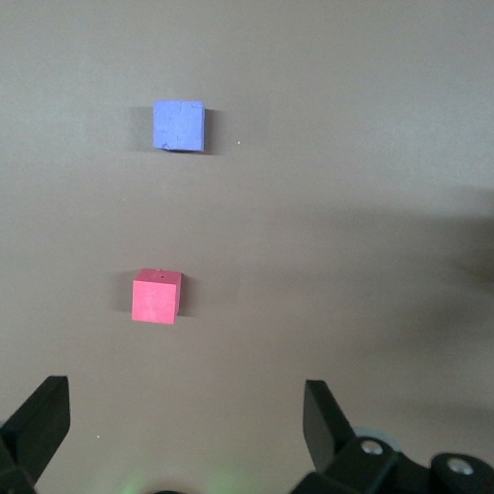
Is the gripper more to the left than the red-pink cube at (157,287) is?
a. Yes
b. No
b. No
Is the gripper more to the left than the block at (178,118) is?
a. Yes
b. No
b. No
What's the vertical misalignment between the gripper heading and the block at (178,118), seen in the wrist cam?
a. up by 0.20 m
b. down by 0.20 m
a. up by 0.20 m
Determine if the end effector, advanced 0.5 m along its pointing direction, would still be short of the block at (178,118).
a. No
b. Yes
a. No
